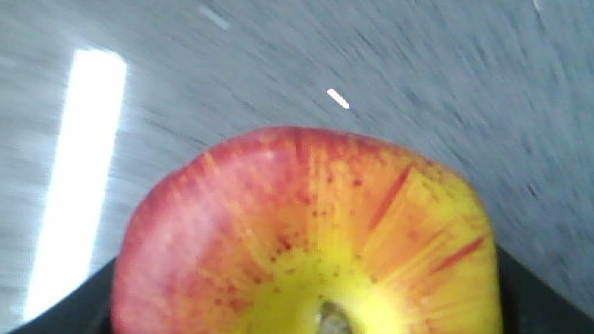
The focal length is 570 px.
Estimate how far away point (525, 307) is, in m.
0.083
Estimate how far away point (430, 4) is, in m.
0.243
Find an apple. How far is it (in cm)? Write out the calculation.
Location: (306, 281)
Endpoints: (114, 279), (497, 279)
Apparent size = 497 - 114 = 383 px
Actual size: about 5.7 cm
Distance from the camera = focal length * actual size / apparent size = 570 * 5.7 / 383 = 8.5 cm
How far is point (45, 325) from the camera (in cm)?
8.2
